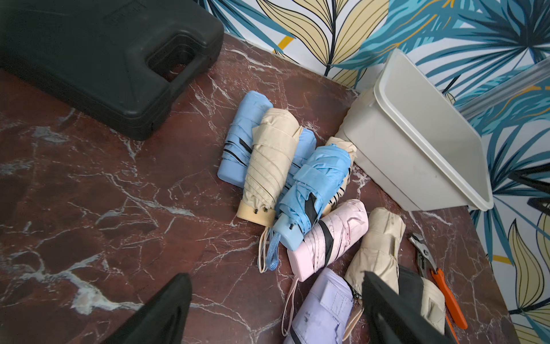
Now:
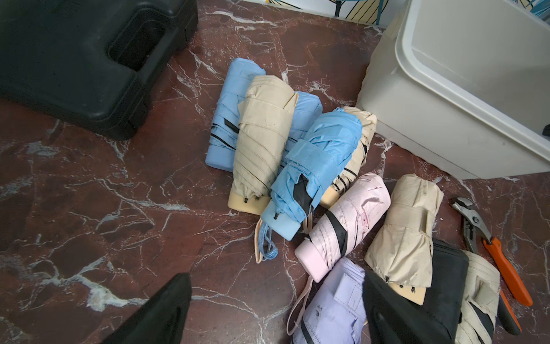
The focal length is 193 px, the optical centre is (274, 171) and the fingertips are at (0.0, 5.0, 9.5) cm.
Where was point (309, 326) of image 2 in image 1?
[298, 332]
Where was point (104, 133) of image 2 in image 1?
[124, 130]
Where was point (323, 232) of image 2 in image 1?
[314, 234]
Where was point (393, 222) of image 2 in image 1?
[368, 246]
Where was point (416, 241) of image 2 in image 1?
[386, 263]
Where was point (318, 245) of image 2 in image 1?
[309, 245]
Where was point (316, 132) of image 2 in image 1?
[318, 160]
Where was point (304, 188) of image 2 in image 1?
[312, 204]
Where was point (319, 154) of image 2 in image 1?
[322, 177]
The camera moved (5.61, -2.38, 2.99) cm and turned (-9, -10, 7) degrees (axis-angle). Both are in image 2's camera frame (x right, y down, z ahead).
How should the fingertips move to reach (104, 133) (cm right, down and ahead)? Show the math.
Same point in image 1: (124, 130)
Lens distortion: small
With the camera's turn undone = (124, 130) rotated by (9, 10, -7) degrees = (163, 119)
Disparity in x = 163 - 104 = 59 px
Pixels from centre = 163 - 274 = -111 px
Depth = (focal length × move right - pixels from centre × move ahead) / disparity = (193 × 5.61 - (-111) × 2.99) / 59 = (1082.73 - (-331.89)) / 59 = 1414.62 / 59 = 24.0 cm
Right of the camera ≈ -21.2 cm
Down from the camera ≈ -4.4 cm
From the fingertips = (right, down, depth) - fingertips = (-21.2, -4.4, 24.0) - (0.0, 5.0, 9.5) = (-21.2, -9.4, 14.5) cm
Between the fingers? no
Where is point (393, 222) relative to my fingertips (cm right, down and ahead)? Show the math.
Same point in image 1: (368, 246)
Lens distortion: small
With the camera's turn undone = (368, 246) rotated by (9, 10, -7) degrees = (416, 204)
Disparity in x = 416 - 393 = 23 px
Pixels from centre = 416 - 274 = 142 px
Depth = (focal length × move right - pixels from centre × move ahead) / disparity = (193 × 5.61 - 142 × 2.99) / 23 = (1082.73 - 424.58) / 23 = 658.15 / 23 = 28.6 cm
Right of the camera ≈ 17.7 cm
Down from the camera ≈ 7.2 cm
From the fingertips = (right, down, depth) - fingertips = (17.7, 7.2, 28.6) - (0.0, 5.0, 9.5) = (17.7, 2.2, 19.1) cm
Between the fingers? no
